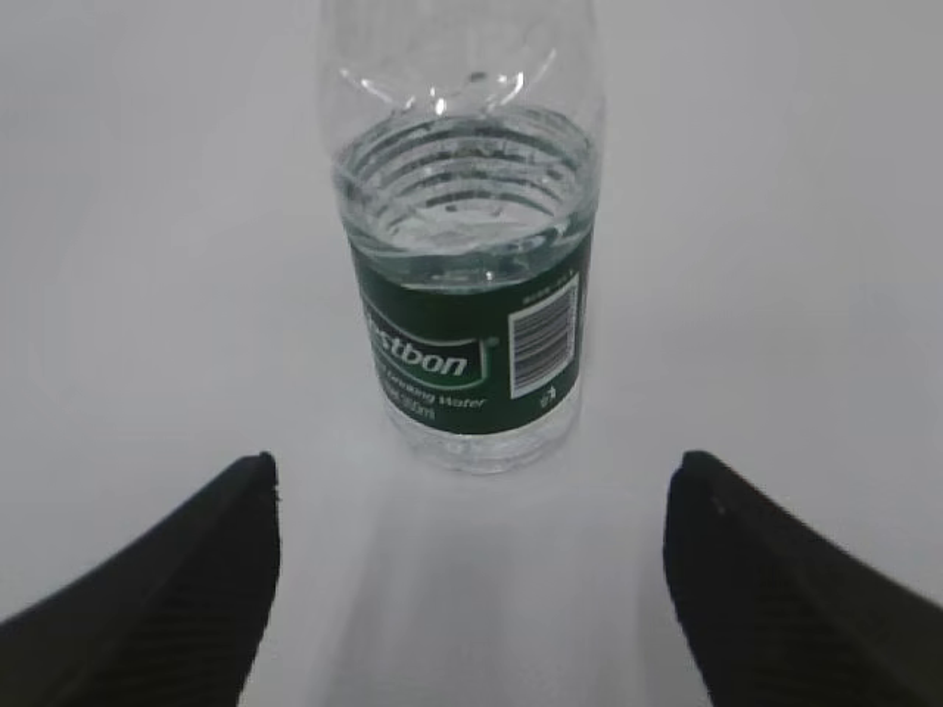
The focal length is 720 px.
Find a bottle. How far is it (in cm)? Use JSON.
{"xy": [466, 249], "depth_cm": 14.5}
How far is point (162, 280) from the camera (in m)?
0.276
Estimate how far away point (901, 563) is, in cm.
18.3
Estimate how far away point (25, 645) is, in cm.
6.7
